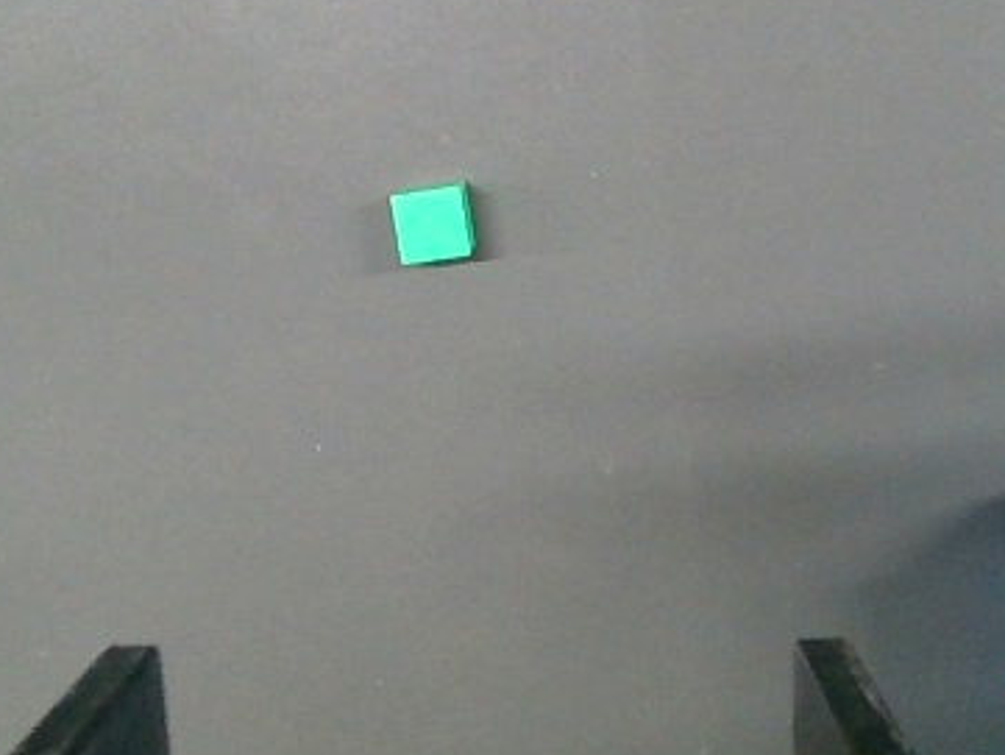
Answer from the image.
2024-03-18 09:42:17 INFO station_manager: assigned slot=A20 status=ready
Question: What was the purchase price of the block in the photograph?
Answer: The purchase price of the block cannot be determined from the photograph.

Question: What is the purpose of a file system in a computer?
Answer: A file system organises how data is stored on and retrieved from a storage device.

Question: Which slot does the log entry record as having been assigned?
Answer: The log entry records that slot A20 was assigned.

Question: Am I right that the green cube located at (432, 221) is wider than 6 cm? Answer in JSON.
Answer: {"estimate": false}

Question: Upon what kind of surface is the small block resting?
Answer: On a plain grey surface.

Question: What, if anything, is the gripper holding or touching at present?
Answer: The gripper does not appear to be holding or touching any object.

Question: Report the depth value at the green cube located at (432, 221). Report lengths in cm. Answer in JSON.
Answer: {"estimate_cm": 53.7}

